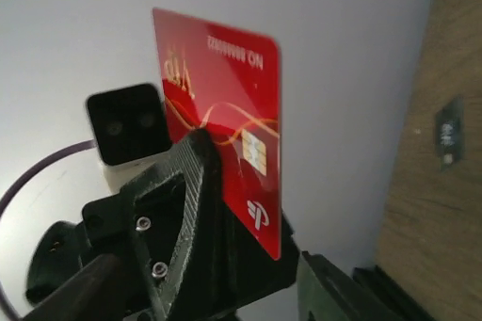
> How close are the fingertips to the red card at pixel x=219, y=71, distance-wise?
(A) 108 millimeters
(B) 75 millimeters
(C) 52 millimeters
(D) 156 millimeters
(C) 52 millimeters
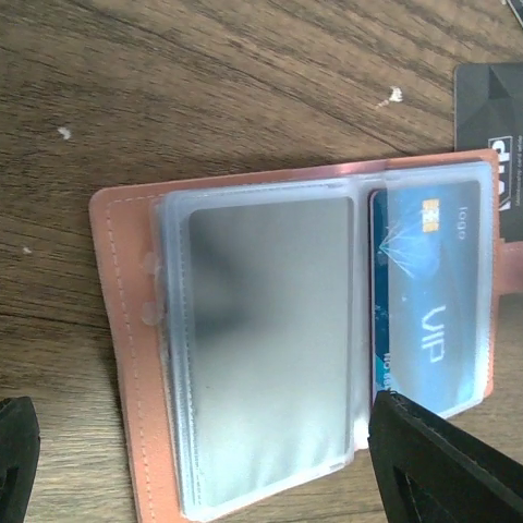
> How close are the fingertips to the card holder at pixel x=123, y=211, distance-wise?
(A) 85 millimeters
(B) 137 millimeters
(C) 33 millimeters
(D) 53 millimeters
(D) 53 millimeters
